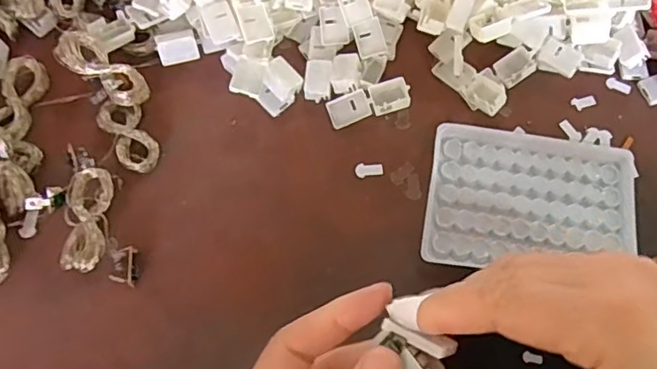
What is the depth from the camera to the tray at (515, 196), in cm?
36.0
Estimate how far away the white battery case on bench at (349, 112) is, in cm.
37.9
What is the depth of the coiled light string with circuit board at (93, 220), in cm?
33.3
